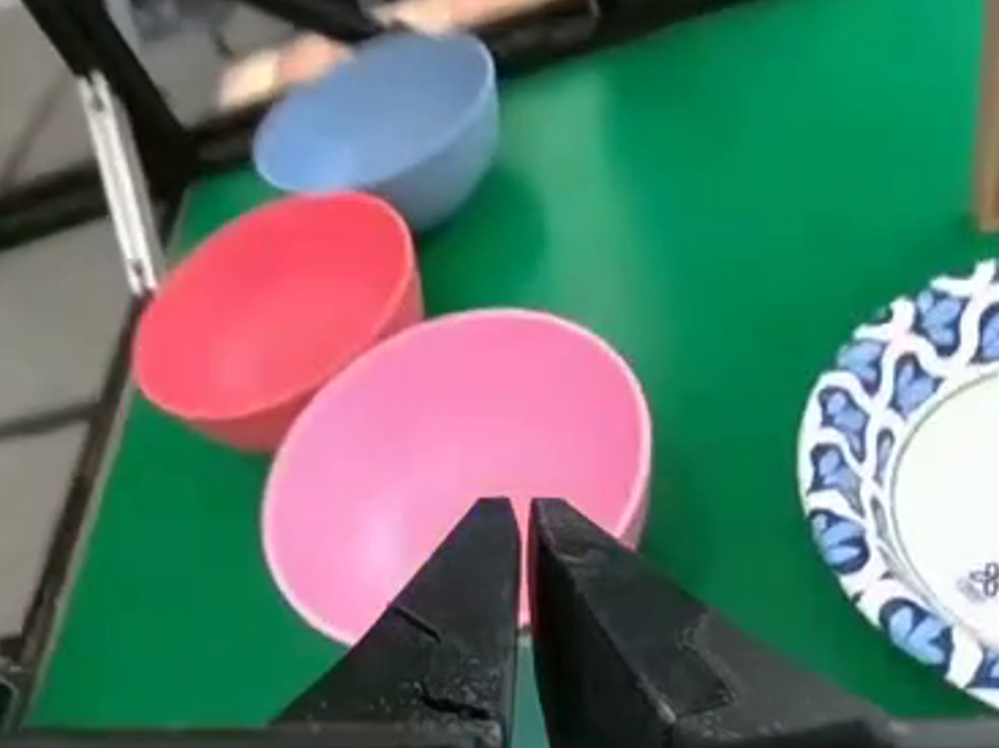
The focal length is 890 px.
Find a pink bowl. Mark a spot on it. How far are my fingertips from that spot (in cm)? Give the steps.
Where the fingertips would meet: at (538, 559), depth ~ 10.9 cm
Pink bowl: at (491, 409), depth ~ 40.5 cm
Forward = object depth - fingertip depth = 40.5 - 10.9 = 29.6 cm
Right of the fingertips ~ 0.7 cm
Down from the fingertips ~ -1.8 cm
Total distance = sqrt(forward**2 + right**2 + down**2) = sqrt(29.6**2 + 0.7**2 + (-1.8)**2) = 29.7 cm
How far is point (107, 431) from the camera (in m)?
0.547
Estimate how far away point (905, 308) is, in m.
0.336
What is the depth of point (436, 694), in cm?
6.2
